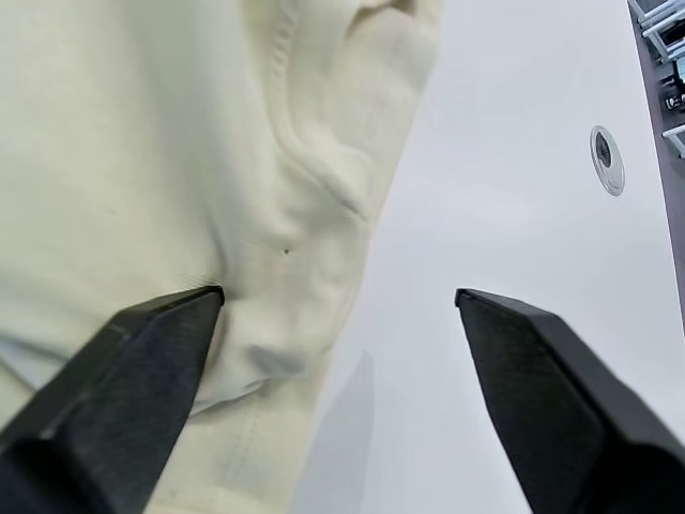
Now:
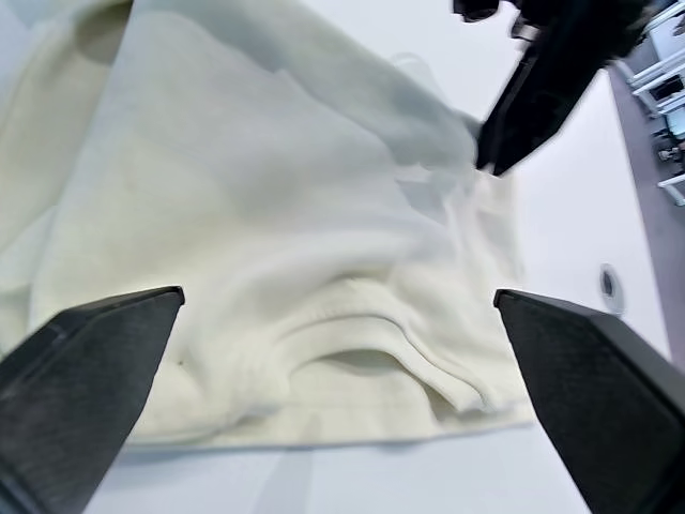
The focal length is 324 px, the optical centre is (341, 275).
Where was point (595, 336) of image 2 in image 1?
on the gripper
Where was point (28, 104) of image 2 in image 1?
out of view
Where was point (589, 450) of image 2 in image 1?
on the gripper
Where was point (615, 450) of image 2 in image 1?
on the gripper
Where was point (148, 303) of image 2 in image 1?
on the gripper
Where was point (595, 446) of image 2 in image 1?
on the gripper
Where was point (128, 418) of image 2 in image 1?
on the gripper
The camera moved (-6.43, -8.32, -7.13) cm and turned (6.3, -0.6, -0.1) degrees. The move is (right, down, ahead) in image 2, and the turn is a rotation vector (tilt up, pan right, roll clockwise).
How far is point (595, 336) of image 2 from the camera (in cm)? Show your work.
Match in image 1: it moves with the camera, so can't triangulate
Estimated depth ≈ 6.1 cm
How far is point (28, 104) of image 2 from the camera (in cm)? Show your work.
Match in image 1: out of view, so can't triangulate
Estimated depth ≈ 12.0 cm
